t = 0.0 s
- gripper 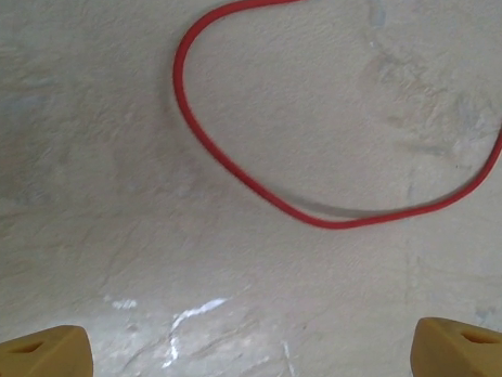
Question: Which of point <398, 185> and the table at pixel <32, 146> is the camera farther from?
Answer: point <398, 185>

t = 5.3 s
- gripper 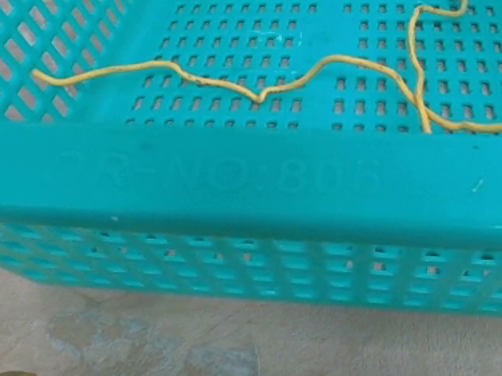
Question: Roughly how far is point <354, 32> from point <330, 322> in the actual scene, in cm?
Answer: 14.6 centimeters

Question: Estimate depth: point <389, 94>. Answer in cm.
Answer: 21.8 centimeters

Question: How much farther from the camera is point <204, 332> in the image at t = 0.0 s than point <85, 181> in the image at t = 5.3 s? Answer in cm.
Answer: 7.5 centimeters

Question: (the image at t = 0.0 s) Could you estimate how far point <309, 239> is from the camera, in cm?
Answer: 16.4 centimeters

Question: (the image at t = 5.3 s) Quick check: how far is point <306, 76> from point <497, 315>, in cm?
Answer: 12.7 centimeters

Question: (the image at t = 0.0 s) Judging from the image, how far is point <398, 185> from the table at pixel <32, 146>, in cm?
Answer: 14.3 centimeters

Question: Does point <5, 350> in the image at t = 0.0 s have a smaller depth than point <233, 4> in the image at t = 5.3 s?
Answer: yes

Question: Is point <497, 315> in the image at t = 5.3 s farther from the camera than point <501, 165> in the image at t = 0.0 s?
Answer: no

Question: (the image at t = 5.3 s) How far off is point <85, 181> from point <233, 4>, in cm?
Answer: 22.8 centimeters

